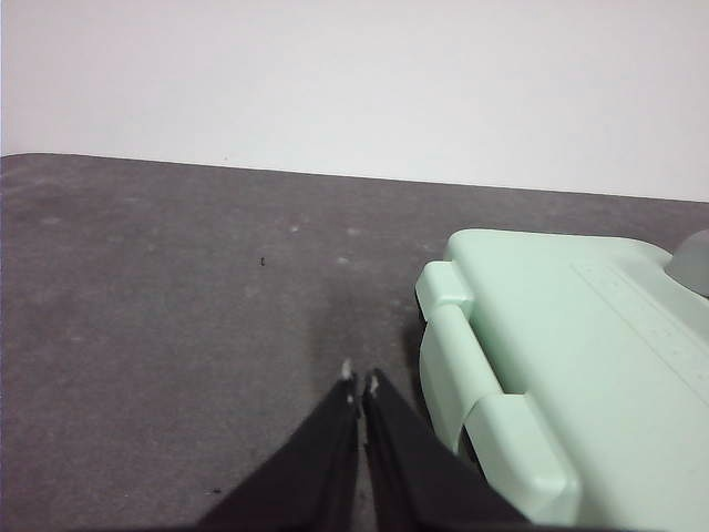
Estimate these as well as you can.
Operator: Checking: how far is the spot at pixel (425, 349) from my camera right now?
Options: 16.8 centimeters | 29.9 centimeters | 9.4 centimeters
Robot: 29.9 centimeters
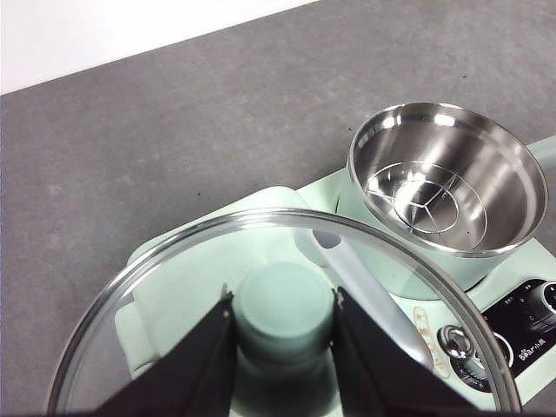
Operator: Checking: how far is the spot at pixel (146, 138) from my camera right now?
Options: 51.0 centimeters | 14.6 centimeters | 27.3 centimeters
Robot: 51.0 centimeters
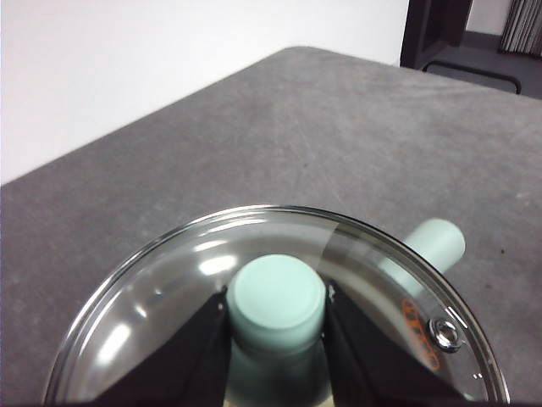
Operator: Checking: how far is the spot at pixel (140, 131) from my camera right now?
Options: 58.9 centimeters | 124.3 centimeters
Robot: 58.9 centimeters
